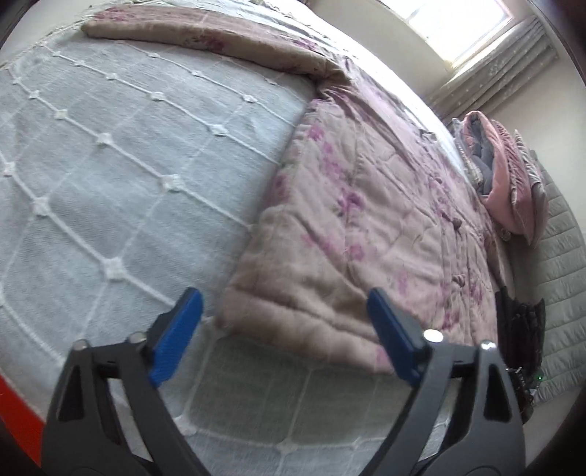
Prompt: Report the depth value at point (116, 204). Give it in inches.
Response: 4.4 inches

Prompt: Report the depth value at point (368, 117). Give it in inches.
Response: 10.6 inches

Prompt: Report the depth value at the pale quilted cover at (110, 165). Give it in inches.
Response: 4.6 inches

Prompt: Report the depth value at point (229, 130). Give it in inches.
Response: 7.1 inches

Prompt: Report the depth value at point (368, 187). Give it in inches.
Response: 7.5 inches

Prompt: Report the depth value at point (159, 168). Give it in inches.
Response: 5.3 inches

